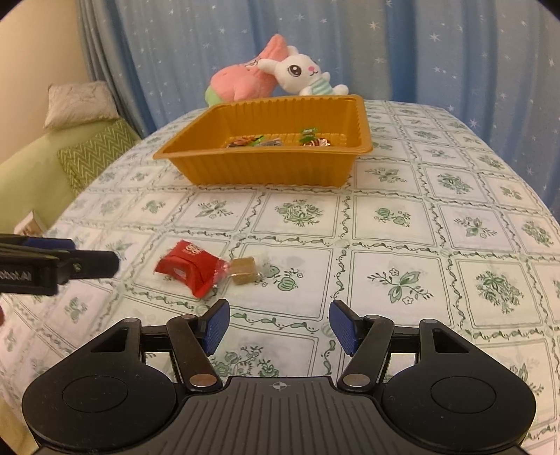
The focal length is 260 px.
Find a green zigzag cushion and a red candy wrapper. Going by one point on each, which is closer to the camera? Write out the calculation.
Green zigzag cushion: at (84, 161), depth: about 93.9 cm
Red candy wrapper: at (187, 263), depth: about 20.7 cm
Depths: 20.7 < 93.9
Answer: red candy wrapper
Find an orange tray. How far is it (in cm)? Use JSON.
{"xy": [238, 169], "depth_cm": 31.0}
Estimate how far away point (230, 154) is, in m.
0.276
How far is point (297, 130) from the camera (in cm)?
42.7
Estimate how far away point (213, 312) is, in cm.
10.6
